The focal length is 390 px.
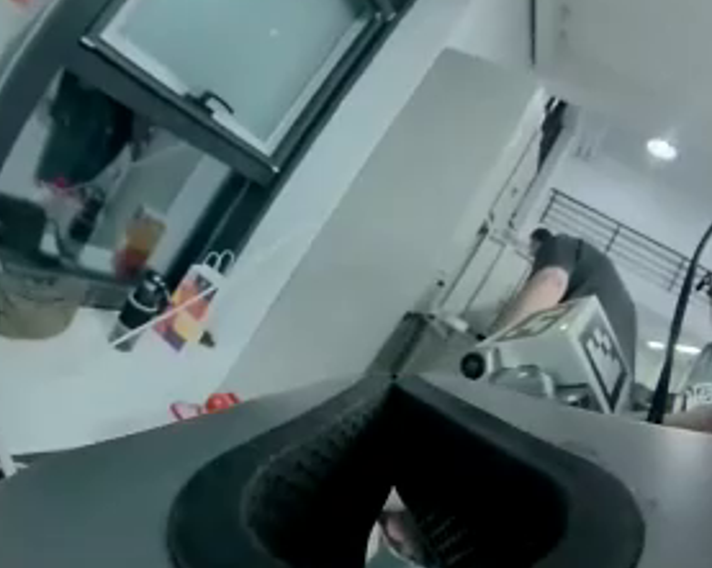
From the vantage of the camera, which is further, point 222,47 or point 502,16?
point 502,16

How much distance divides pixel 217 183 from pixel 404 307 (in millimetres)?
921

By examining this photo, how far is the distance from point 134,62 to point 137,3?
152mm

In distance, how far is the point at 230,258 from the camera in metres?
1.45

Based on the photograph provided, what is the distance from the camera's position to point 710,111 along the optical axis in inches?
71.15

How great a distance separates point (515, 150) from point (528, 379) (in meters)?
1.28

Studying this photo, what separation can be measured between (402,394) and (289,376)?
4.331 feet

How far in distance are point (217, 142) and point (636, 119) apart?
8.924ft

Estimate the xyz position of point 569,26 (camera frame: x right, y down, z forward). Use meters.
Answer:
(1.410, -1.623, 1.945)

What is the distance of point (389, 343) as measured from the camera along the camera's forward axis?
1.29 meters

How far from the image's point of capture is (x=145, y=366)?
3.882 ft

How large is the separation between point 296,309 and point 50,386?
0.79m

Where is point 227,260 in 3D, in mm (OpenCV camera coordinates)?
(-487, -77, 1453)

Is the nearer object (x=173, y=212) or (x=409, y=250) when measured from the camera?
(x=409, y=250)

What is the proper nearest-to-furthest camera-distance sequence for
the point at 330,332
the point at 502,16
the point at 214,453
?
the point at 214,453 < the point at 330,332 < the point at 502,16

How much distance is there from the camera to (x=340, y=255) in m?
1.35

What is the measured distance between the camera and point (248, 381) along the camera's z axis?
143.5cm

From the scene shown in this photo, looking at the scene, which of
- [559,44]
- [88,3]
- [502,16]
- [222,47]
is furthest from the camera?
[559,44]

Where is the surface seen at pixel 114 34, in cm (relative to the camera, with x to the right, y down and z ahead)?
(-60.9, -57.3, 73.8)

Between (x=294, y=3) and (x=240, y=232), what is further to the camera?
(x=240, y=232)

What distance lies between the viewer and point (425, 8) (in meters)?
1.33

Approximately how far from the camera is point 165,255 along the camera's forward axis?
1564mm

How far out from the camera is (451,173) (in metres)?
1.23
